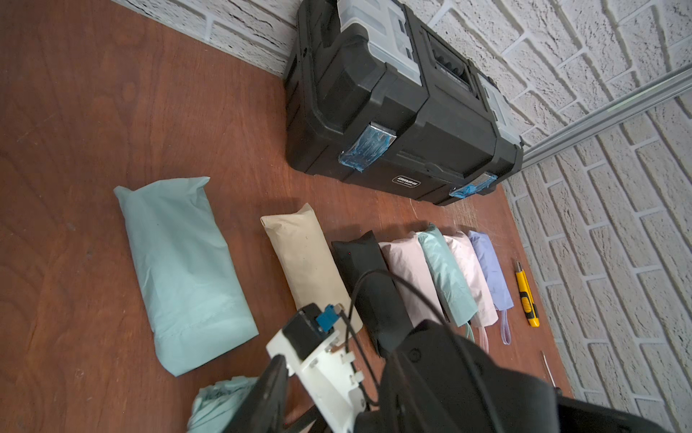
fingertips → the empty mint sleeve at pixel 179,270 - 0.207m
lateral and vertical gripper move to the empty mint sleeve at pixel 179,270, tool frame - 0.154m left / 0.054m down
